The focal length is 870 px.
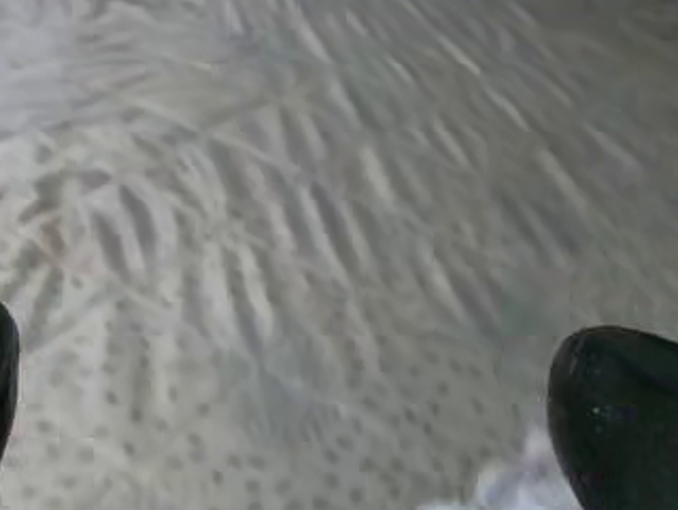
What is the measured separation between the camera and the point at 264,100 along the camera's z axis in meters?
0.72

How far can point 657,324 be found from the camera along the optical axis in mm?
544

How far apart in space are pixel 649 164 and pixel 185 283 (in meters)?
0.41

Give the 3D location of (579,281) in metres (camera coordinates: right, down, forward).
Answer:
(0.150, 0.017, 0.569)

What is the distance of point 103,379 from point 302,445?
4.22 inches

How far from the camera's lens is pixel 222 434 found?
0.41 metres

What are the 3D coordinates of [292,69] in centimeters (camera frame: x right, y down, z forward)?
(-4.4, -16.5, 78.2)

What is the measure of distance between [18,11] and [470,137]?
442 mm

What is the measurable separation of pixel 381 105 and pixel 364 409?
37.0cm

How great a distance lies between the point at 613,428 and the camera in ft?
0.31

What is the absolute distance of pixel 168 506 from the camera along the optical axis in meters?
0.37

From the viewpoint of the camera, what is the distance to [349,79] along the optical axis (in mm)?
781

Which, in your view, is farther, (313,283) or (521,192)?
(521,192)

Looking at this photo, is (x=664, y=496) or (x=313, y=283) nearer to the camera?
(x=664, y=496)

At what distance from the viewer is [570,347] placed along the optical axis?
0.10 meters

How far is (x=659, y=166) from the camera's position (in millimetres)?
731

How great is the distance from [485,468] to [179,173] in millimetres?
306

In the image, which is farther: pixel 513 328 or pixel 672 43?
pixel 672 43

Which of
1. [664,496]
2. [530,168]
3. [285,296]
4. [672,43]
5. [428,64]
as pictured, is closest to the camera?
[664,496]

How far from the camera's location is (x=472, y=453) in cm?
42.7

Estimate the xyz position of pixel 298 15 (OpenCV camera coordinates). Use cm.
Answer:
(-4.3, -24.2, 89.5)

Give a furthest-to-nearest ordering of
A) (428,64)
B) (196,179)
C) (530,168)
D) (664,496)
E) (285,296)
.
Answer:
(428,64)
(530,168)
(196,179)
(285,296)
(664,496)

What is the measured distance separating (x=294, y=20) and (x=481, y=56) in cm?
18.7
